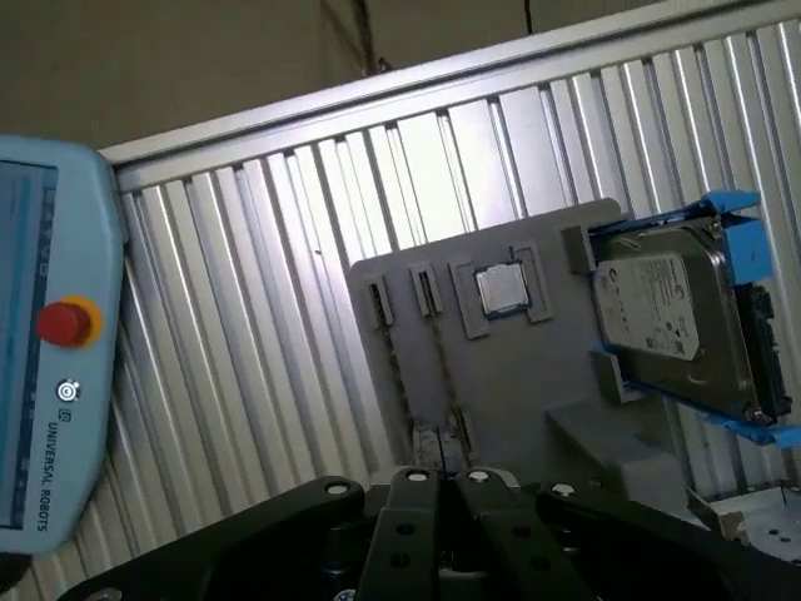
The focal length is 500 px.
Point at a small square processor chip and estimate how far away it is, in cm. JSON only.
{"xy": [505, 291], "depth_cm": 35.7}
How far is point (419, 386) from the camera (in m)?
0.372
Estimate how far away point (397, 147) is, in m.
0.372
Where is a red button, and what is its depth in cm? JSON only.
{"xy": [50, 337], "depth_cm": 32.4}
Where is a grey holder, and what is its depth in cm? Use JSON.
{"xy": [525, 376], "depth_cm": 37.1}
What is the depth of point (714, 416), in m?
0.256
